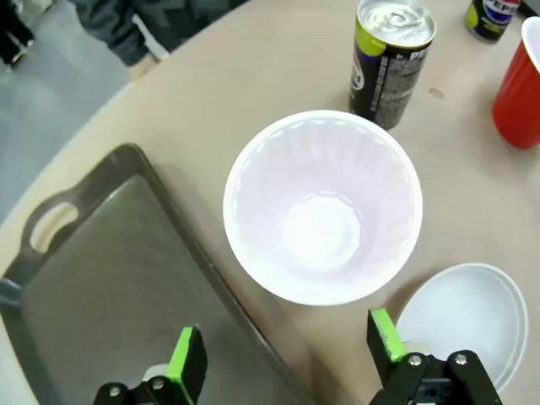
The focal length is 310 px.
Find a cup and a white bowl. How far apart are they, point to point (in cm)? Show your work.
Cup: at (516, 109), depth ≈ 19.0 cm
White bowl: at (323, 197), depth ≈ 23.6 cm
Difference in the image plane ≈ 18.5 cm
Depth difference = 23.6 - 19.0 = 4.6 cm
Distance = sqrt(difference in the image plane^2 + depth difference^2) = sqrt(18.5^2 + 4.6^2) = 19.1 cm
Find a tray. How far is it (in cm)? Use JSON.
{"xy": [96, 308], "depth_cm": 25.8}
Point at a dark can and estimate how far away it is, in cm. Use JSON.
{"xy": [394, 29], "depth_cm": 14.5}
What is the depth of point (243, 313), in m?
0.211
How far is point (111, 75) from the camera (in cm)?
139.5
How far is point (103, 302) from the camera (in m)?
0.258
